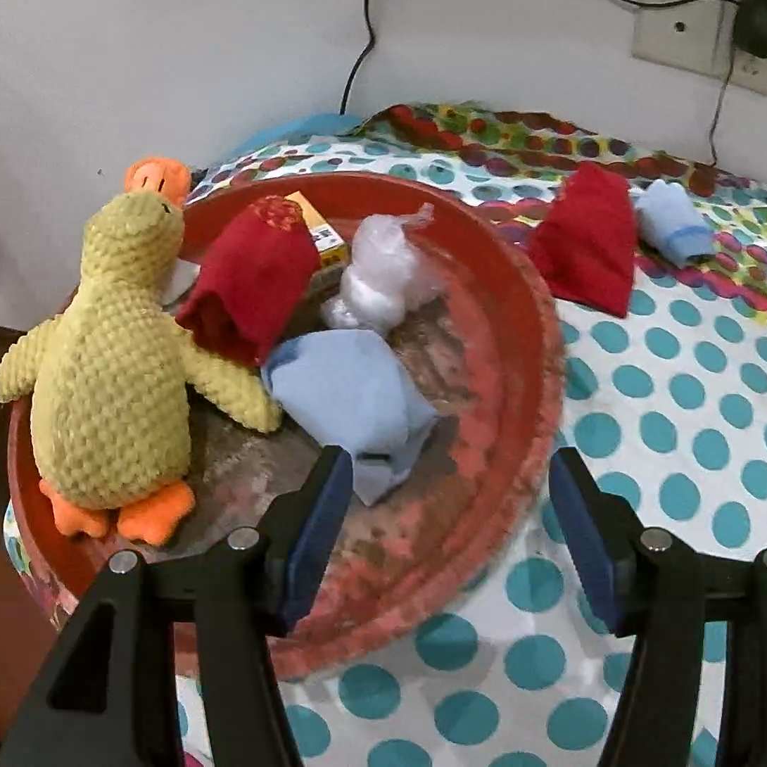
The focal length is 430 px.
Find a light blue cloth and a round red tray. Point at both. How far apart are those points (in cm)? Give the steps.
Light blue cloth: at (352, 394), depth ≈ 16.9 cm
Round red tray: at (527, 345), depth ≈ 21.5 cm
Offset in the image plane ≈ 8.0 cm
Depth offset = 21.5 - 16.9 = 4.6 cm
Straight-line distance = √(offset in the image plane² + depth offset²) = √(8.0² + 4.6²) = 9.2 cm
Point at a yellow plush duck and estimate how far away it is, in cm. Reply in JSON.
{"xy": [111, 345], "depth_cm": 15.1}
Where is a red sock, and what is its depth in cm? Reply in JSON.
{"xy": [252, 281], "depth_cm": 17.8}
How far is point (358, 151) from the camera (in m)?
0.360
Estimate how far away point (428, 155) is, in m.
0.364
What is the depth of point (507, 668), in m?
0.130
